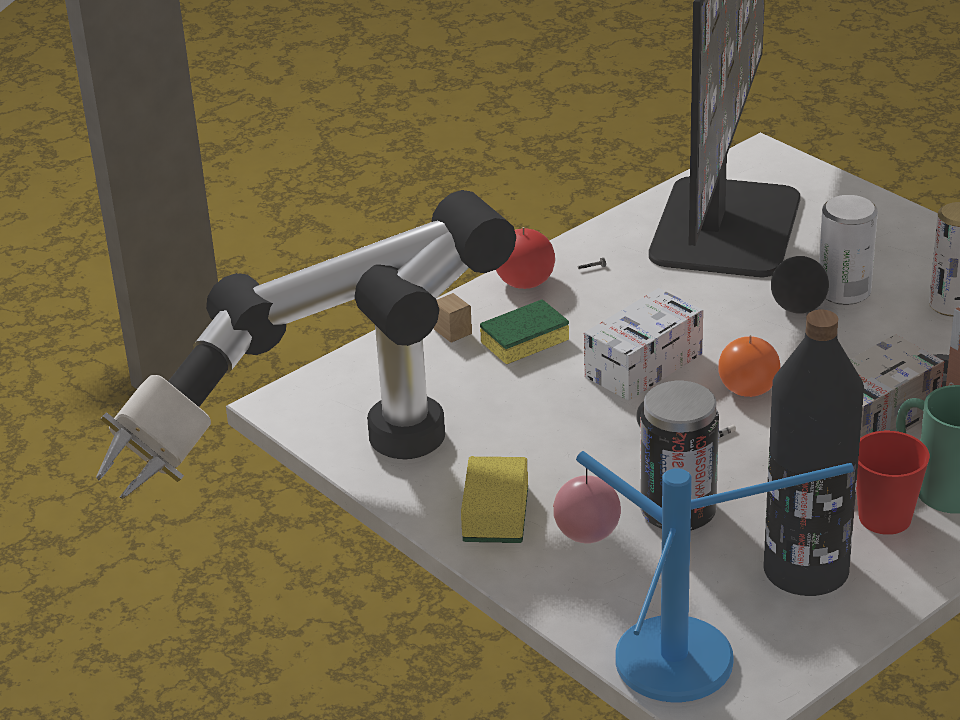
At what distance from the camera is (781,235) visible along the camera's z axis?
8.660 feet

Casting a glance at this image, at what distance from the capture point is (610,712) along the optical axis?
3097mm

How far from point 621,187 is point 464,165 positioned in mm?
355

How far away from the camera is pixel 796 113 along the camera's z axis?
460.1 centimetres

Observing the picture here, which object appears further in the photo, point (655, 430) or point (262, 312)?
point (262, 312)

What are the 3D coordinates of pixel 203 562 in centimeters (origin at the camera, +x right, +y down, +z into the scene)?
(-46.0, 33.7, 342.2)

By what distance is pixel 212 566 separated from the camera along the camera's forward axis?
134.36 inches

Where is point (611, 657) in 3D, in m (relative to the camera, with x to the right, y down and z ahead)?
(0.130, 0.294, 2.030)

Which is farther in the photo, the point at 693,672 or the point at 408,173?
the point at 408,173

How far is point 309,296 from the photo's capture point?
2.259 meters

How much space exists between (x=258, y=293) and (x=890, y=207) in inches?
35.56

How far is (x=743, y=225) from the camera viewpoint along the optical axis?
8.739 feet

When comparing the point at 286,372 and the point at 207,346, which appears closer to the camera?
the point at 207,346

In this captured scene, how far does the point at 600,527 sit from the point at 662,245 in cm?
71.8

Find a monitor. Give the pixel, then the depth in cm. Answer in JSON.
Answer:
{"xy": [737, 207], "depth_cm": 270.1}

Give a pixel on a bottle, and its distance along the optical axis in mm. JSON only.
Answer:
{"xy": [808, 445], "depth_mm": 1983}

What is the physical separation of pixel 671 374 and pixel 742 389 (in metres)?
0.104

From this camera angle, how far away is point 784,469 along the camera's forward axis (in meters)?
2.016

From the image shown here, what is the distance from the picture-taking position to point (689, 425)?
2098 millimetres
